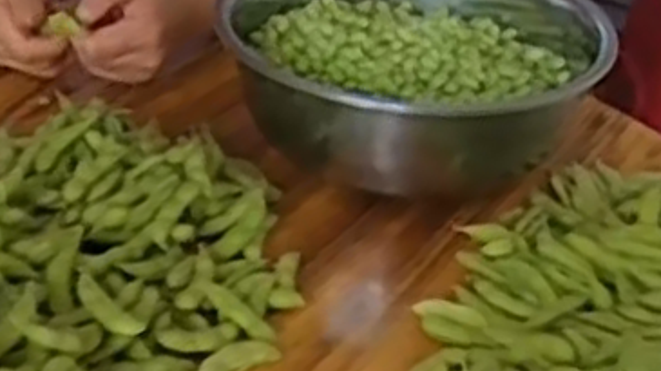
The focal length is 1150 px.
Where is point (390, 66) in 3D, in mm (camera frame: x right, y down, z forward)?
(40, -79, 758)

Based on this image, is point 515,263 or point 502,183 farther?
point 502,183

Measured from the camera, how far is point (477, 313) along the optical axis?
632 millimetres

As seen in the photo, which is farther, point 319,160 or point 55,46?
point 55,46

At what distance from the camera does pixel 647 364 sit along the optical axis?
515 mm

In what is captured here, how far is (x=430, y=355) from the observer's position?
60.9 centimetres

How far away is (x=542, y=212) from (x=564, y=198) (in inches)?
1.21

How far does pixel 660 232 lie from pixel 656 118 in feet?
6.485

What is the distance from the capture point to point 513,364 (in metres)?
0.565

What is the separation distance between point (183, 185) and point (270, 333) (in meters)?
0.117

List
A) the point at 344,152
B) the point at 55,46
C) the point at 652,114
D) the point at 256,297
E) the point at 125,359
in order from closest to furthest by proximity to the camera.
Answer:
the point at 125,359, the point at 256,297, the point at 344,152, the point at 55,46, the point at 652,114

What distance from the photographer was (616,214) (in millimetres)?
713

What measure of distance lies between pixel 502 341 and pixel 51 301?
237mm

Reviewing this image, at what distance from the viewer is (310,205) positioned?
0.730 meters

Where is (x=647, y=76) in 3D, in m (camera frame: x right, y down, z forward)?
(0.705, -0.242, 2.522)

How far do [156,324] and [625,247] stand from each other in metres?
0.264

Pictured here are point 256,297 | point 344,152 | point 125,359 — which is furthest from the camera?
point 344,152

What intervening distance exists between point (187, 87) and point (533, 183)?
0.944 feet

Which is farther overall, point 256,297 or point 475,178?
point 475,178

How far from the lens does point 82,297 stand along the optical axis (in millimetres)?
585

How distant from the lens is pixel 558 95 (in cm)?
74.4

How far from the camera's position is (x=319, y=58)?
76.9 centimetres

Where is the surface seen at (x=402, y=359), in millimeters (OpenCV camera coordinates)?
(39, 94, 615)
